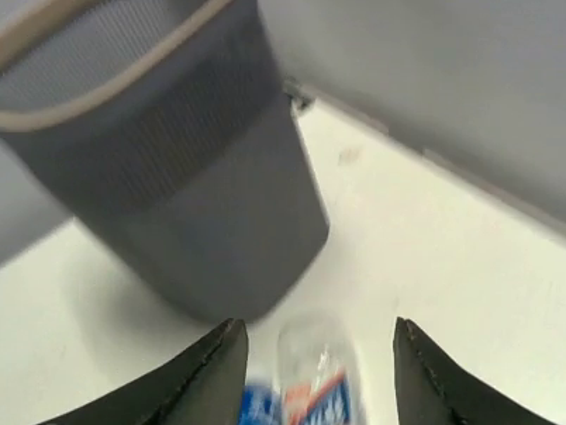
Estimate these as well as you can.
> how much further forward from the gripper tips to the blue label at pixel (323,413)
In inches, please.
4.4 inches
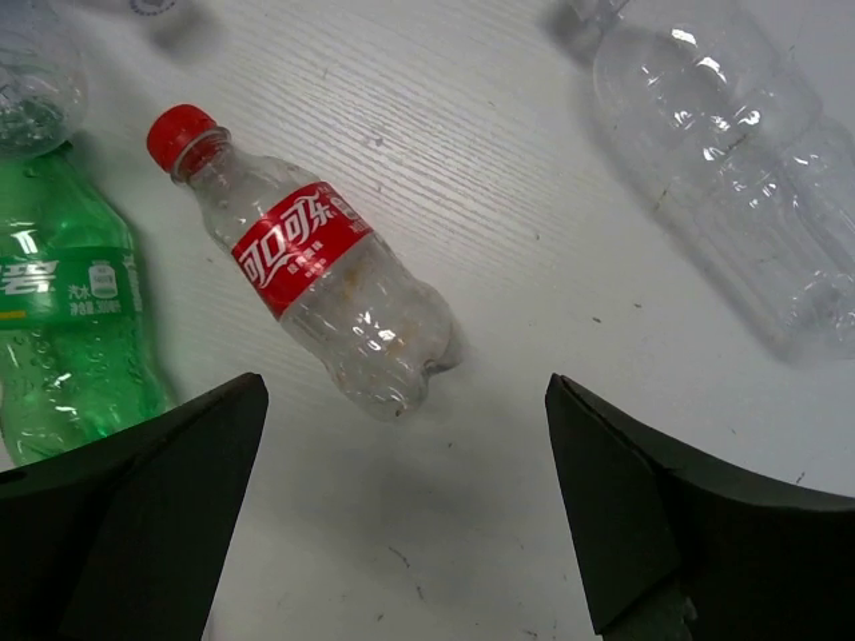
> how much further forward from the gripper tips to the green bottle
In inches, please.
1.4 inches
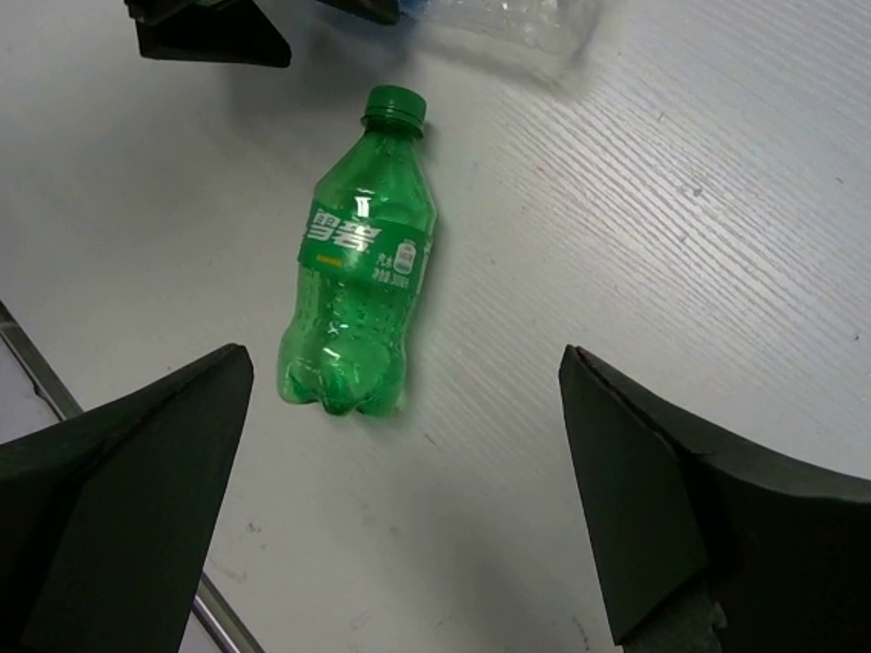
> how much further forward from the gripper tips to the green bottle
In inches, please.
4.7 inches
